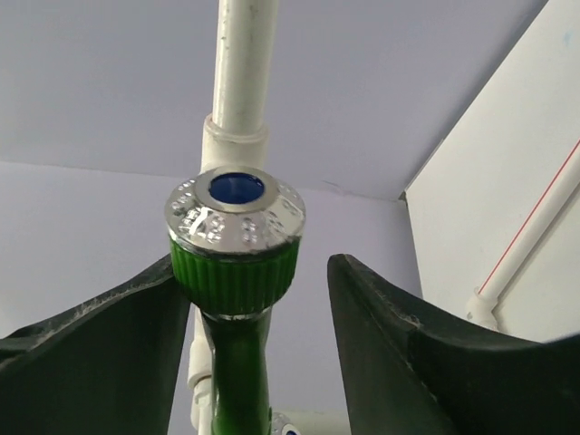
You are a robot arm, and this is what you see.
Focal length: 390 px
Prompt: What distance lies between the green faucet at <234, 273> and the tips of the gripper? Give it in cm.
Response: about 5.7 cm

